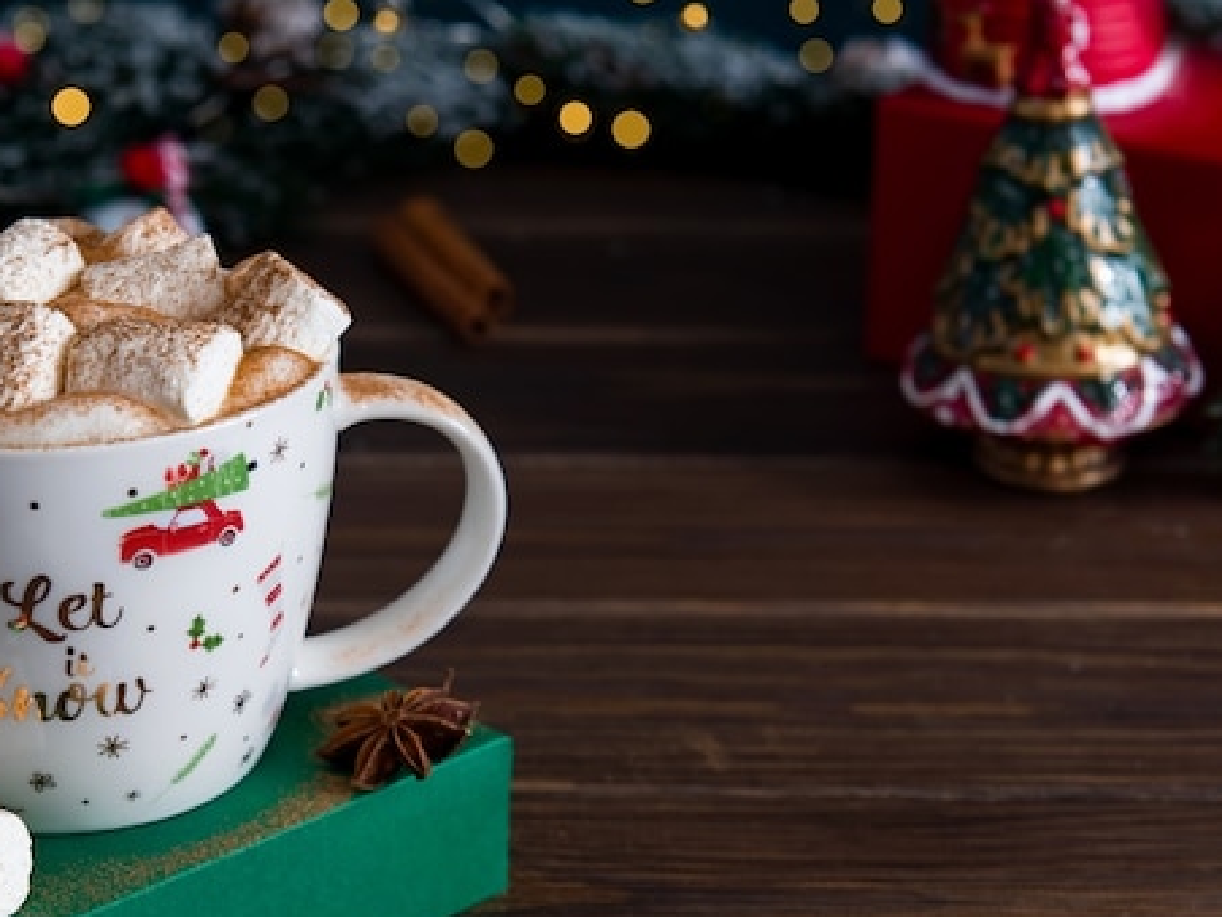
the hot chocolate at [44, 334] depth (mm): 639
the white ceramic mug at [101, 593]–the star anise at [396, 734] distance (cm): 7.2
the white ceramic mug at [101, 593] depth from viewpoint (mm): 641
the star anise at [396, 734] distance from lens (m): 0.690
